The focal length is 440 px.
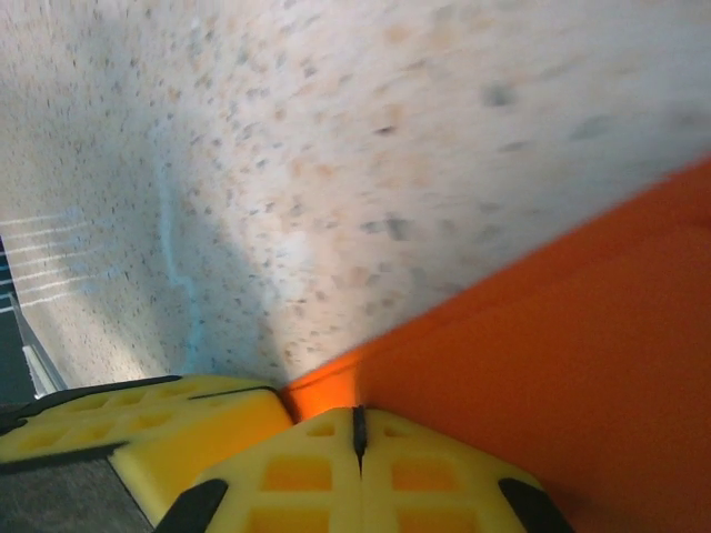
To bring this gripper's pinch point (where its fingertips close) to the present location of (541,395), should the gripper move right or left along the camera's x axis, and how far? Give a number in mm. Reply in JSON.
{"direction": "right", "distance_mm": 25}

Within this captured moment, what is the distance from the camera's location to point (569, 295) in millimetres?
56

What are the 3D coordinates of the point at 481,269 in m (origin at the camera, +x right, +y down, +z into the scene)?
(0.019, 0.000, 0.066)

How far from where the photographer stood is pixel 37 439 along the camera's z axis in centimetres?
10.0

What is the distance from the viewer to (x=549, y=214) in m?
0.057

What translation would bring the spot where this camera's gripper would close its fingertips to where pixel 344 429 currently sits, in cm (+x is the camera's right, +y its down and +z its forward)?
(-0.4, -0.6, -1.4)

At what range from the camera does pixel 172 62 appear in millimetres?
115

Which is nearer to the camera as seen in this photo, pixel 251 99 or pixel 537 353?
pixel 537 353

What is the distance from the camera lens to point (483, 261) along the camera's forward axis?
65 millimetres

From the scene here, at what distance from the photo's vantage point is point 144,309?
183 mm

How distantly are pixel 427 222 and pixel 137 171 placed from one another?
12.2cm

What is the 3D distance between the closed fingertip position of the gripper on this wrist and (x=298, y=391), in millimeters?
25

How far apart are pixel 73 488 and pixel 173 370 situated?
0.096m

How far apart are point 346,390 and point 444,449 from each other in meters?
0.031

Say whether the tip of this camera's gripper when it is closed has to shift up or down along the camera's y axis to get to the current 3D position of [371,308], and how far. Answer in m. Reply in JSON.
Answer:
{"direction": "up", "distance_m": 0.027}

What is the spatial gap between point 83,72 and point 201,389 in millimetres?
132

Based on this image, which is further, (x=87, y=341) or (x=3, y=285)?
(x=3, y=285)

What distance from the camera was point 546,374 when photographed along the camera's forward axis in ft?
0.200

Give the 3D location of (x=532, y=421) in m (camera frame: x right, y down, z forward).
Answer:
(0.026, 0.022, 0.064)

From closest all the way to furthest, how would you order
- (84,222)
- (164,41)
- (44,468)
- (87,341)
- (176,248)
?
(44,468), (164,41), (176,248), (84,222), (87,341)

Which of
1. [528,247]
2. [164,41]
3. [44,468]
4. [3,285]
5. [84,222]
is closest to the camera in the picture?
[528,247]

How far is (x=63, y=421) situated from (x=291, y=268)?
7.1 centimetres

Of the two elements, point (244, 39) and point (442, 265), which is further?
point (244, 39)

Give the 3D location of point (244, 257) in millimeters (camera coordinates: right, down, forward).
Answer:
(-29, -4, 114)

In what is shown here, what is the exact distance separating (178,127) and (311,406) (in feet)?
0.279

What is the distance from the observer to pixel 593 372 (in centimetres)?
5.6

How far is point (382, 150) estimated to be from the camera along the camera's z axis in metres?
0.073
